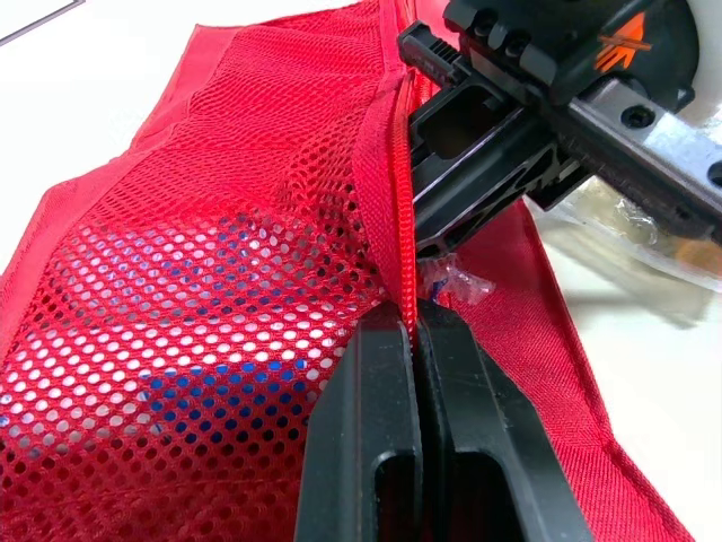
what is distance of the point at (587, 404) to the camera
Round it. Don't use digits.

thirteen centimetres

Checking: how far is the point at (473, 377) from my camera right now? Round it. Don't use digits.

six centimetres

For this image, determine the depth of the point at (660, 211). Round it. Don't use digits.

nine centimetres

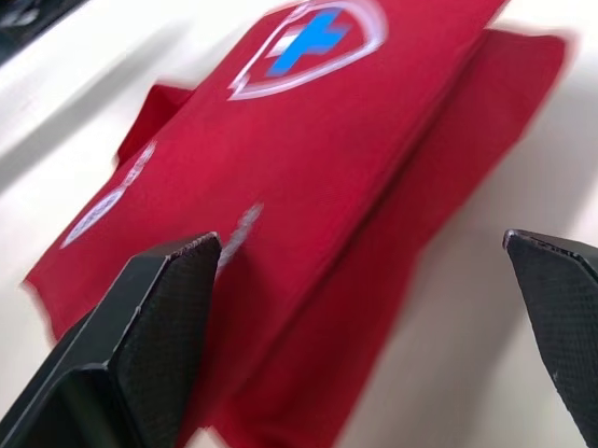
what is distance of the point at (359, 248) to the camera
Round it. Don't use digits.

ten centimetres

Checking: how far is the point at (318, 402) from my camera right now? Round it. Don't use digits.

nine centimetres

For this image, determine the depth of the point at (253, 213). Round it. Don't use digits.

eleven centimetres

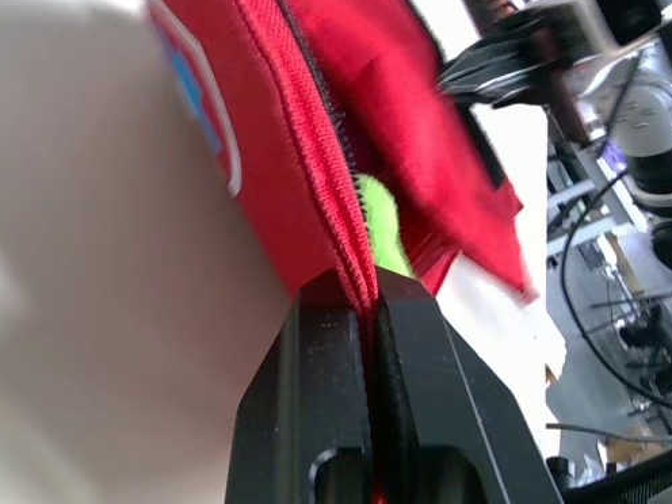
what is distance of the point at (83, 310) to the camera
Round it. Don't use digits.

thirteen centimetres

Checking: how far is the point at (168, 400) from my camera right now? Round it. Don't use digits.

fourteen centimetres

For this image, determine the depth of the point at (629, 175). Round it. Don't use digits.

forty centimetres

